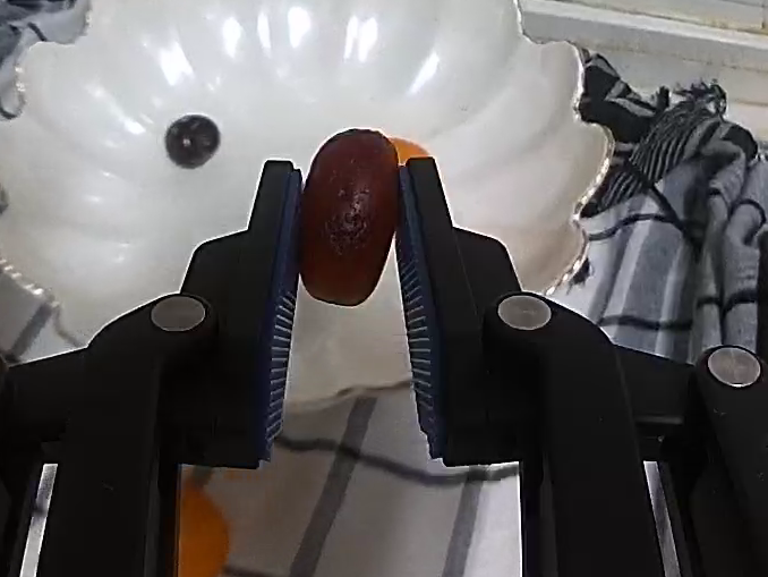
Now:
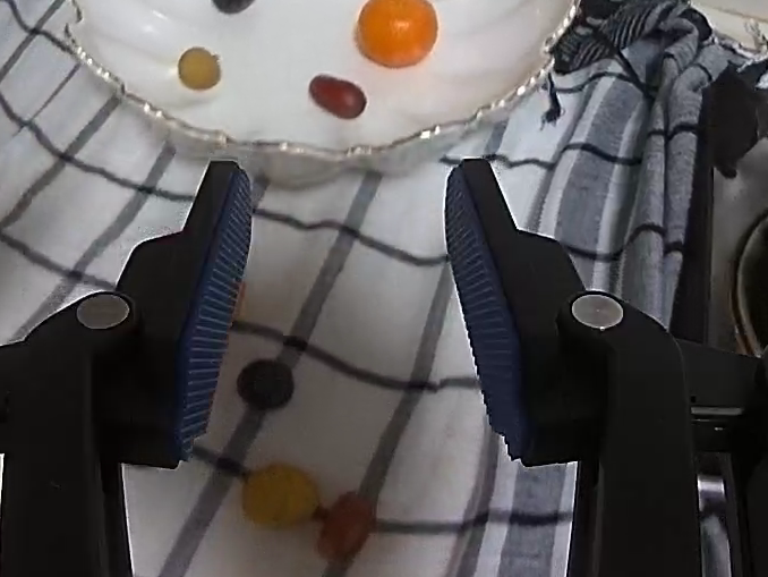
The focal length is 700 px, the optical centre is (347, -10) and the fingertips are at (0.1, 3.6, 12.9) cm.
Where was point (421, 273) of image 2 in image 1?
[434, 490]
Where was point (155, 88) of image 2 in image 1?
[105, 277]
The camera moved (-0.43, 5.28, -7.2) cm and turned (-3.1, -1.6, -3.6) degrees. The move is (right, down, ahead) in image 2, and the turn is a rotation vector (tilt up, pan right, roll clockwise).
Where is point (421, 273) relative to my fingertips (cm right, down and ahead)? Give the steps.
Match in image 1: (434, 490)
Lens distortion: too large to triangulate
Depth by eye ≈ 29.1 cm
Right of the camera ≈ 3.3 cm
Down from the camera ≈ 12.5 cm
Offset = (right, down, depth) - fingertips = (3.3, 12.5, 29.1) - (0.1, 3.6, 12.9) = (3.2, 8.9, 16.2) cm
Between the fingers? no
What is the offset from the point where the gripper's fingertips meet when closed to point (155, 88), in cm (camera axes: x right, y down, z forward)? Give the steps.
Match in image 1: (105, 277)
Lens distortion: too large to triangulate
Depth by eye ≈ 35.8 cm
Right of the camera ≈ -10.1 cm
Down from the camera ≈ 5.2 cm
Offset = (right, down, depth) - fingertips = (-10.1, 5.2, 35.8) - (0.1, 3.6, 12.9) = (-10.2, 1.6, 22.9) cm
Between the fingers? no
